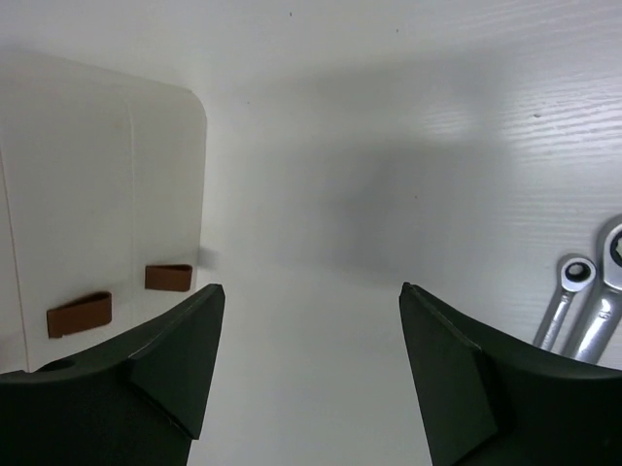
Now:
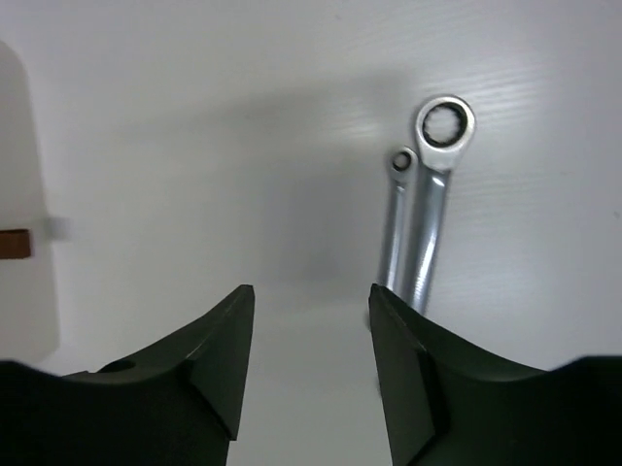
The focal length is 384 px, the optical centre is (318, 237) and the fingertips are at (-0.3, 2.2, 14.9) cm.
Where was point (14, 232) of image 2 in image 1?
[180, 268]
